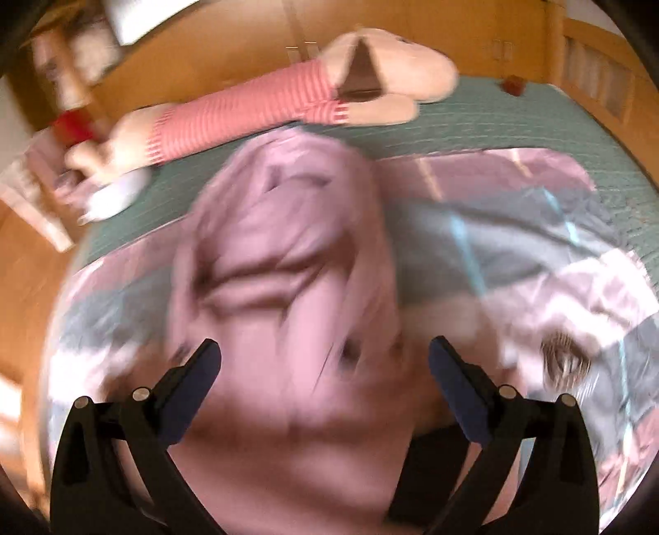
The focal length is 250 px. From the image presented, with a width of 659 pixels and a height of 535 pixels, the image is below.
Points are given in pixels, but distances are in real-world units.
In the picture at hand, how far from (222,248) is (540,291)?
0.395 m

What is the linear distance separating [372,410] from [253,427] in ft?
0.379

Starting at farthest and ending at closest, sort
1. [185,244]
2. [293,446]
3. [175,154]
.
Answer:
1. [175,154]
2. [185,244]
3. [293,446]

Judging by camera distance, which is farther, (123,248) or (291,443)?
(123,248)

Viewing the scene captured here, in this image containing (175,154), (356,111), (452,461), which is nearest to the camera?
(452,461)

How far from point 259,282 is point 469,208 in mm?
298

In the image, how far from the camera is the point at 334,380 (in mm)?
206

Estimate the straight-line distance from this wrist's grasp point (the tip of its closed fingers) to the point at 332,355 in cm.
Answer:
8.1

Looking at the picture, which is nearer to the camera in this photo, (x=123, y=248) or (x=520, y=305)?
(x=520, y=305)

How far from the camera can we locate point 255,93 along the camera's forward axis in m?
0.505

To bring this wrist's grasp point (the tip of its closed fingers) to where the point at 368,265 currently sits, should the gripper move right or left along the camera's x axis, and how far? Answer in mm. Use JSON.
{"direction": "right", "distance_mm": 35}

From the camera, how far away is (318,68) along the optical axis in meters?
0.465

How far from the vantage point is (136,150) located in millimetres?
526

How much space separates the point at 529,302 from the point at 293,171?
1.172 ft

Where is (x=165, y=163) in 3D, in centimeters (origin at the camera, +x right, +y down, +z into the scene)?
(-54.5, -36.0, 68.3)

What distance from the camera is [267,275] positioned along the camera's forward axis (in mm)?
260

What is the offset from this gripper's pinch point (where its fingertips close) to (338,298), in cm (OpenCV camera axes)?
(0.9, -1.2, 7.4)

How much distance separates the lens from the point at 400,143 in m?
0.439

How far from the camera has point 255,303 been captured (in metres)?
0.237

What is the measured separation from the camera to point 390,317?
0.217 m

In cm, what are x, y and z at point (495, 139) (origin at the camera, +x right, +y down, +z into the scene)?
(36.4, -27.8, 40.1)

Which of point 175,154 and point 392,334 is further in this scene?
point 175,154

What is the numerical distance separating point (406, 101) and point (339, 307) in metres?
0.519

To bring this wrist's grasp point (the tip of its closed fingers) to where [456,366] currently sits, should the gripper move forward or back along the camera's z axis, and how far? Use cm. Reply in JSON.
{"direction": "back", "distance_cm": 5.1}

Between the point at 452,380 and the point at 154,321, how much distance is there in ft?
1.358

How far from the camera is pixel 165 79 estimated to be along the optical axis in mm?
594

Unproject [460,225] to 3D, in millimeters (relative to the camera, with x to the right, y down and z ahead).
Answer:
(182, -59, 304)
